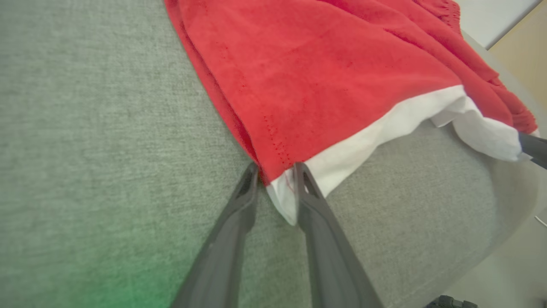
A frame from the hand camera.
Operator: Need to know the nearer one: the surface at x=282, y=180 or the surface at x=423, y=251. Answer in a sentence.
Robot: Of the surface at x=282, y=180 and the surface at x=423, y=251, the shallower in depth is the surface at x=282, y=180.
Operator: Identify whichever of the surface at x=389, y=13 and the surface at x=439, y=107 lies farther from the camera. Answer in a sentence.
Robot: In terms of distance to the camera, between the surface at x=389, y=13 and the surface at x=439, y=107 the larger belongs to the surface at x=389, y=13.
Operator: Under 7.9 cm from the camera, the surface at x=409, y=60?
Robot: no
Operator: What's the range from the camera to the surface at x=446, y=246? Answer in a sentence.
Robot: From the lens, the surface at x=446, y=246 is about 12 cm away.
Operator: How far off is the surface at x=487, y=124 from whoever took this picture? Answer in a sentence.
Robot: The image puts the surface at x=487, y=124 at a depth of 14 cm.
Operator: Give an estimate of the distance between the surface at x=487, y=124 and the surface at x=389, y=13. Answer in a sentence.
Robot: Measured point to point, the surface at x=487, y=124 and the surface at x=389, y=13 are 11 cm apart.
